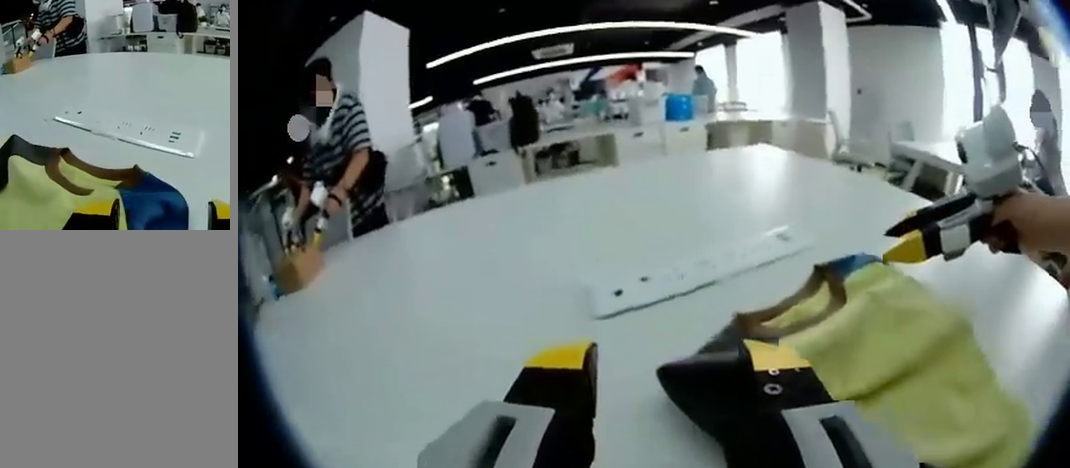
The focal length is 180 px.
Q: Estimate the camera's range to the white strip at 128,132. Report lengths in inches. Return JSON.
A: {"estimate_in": 11.1}
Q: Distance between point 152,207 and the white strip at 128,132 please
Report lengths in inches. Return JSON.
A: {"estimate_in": 6.2}
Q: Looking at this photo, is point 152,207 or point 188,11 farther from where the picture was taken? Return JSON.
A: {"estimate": "point 188,11"}
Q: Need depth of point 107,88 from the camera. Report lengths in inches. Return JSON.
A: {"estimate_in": 18.4}
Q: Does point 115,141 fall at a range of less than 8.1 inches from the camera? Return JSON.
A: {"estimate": false}
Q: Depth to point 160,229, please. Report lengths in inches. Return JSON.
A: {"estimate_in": 4.8}
